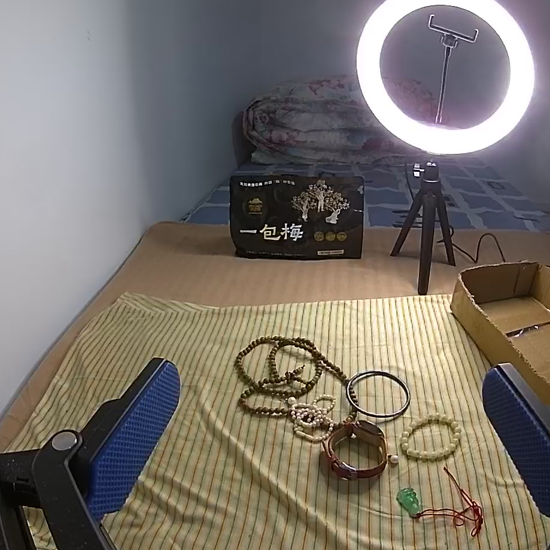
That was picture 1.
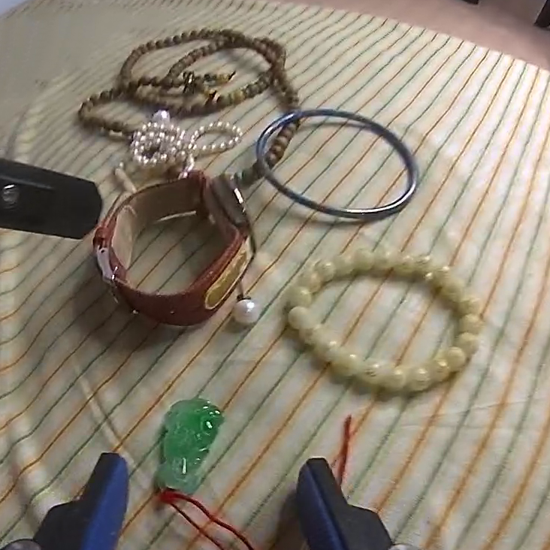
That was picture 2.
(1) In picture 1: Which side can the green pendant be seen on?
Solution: Right
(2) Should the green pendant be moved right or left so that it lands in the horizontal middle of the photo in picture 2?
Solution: Right
